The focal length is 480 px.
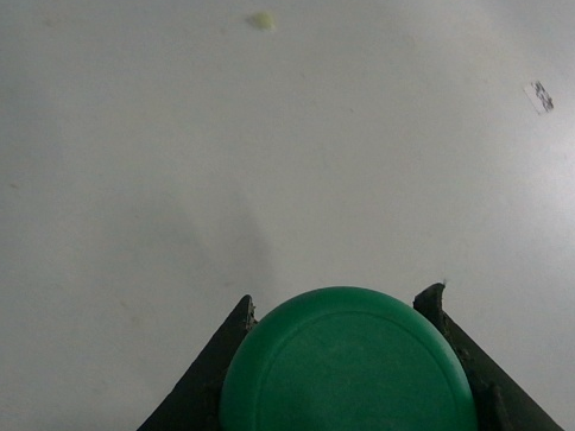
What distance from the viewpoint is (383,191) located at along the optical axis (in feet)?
0.65

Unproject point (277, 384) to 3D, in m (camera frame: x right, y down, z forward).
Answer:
(-0.002, 0.025, 0.071)

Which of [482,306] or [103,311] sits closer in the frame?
[103,311]

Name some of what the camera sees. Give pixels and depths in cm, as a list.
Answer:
- small printed sticker (539, 96): 27.3 cm
- green button (347, 384): 7.2 cm

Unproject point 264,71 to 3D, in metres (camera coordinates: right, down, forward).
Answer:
(-0.010, -0.061, 0.198)

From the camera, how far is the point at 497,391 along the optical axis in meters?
0.07

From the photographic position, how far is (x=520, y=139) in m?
0.25

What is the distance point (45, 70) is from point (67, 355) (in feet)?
0.32

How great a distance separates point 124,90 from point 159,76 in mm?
15

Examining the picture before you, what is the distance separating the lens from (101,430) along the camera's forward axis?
0.417 feet

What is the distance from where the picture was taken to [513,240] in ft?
0.70

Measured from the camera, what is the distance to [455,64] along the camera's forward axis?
0.832 feet

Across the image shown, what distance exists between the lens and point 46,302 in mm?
134

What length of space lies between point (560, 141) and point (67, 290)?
0.26m

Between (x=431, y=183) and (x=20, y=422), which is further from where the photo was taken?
(x=431, y=183)

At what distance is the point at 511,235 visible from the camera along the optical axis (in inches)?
8.46

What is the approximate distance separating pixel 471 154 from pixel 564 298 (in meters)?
0.08

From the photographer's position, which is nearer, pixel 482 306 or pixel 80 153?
pixel 80 153
